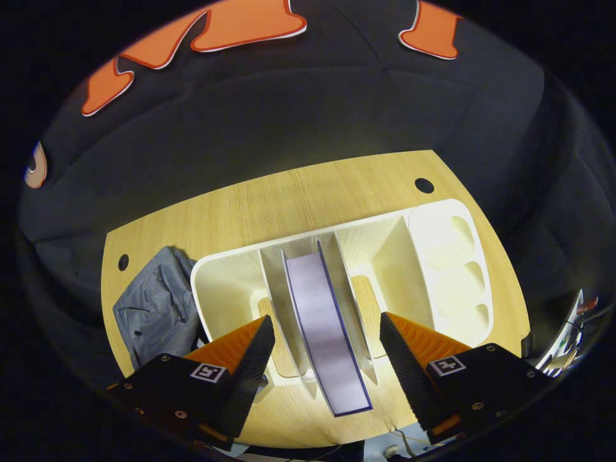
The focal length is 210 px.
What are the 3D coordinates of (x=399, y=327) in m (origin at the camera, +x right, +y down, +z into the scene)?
(0.058, 0.070, 0.109)

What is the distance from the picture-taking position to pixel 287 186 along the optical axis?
45.9 cm

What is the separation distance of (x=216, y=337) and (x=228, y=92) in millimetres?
377

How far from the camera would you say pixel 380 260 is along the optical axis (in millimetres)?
308

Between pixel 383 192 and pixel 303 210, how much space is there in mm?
188

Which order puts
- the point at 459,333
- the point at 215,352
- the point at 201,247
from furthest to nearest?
the point at 201,247 → the point at 459,333 → the point at 215,352

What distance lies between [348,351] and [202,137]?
0.389m

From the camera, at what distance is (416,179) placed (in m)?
0.456

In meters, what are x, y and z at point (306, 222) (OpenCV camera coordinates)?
(-0.003, -0.020, 0.420)

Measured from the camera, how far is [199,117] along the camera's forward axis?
9.74 inches

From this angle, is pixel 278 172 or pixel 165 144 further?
pixel 278 172

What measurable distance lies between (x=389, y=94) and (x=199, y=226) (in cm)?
51.6

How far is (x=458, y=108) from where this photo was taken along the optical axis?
0.315 meters

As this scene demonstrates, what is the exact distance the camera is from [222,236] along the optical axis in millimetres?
421

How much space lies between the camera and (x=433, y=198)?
0.430 m

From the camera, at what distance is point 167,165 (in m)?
0.304

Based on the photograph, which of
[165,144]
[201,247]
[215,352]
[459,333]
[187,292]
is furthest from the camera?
[201,247]

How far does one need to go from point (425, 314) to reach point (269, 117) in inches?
16.27

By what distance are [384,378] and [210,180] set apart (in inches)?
22.61

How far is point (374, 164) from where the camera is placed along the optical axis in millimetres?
480

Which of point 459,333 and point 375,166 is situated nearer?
point 459,333

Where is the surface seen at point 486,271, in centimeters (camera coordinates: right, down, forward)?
(22.7, 5.7, 18.3)

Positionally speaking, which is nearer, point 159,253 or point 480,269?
point 480,269
